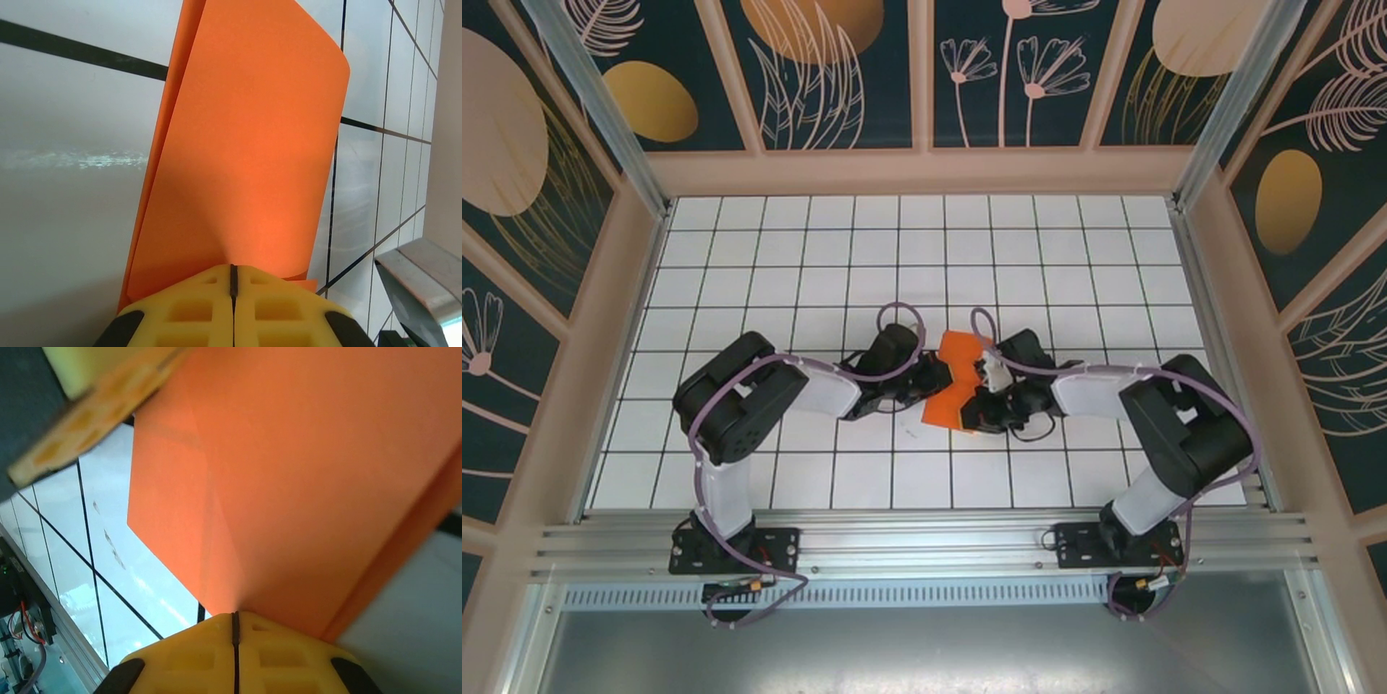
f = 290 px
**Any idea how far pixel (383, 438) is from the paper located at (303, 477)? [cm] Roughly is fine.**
2 cm

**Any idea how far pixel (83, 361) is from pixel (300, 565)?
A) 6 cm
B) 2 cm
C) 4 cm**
A) 6 cm

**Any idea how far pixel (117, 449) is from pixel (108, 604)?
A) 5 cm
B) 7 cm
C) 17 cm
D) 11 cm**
D) 11 cm

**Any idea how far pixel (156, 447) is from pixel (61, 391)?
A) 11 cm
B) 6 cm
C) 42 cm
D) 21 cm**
B) 6 cm

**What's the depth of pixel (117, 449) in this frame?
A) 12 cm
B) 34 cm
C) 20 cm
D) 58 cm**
A) 12 cm

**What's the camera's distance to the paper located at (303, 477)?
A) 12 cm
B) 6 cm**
B) 6 cm

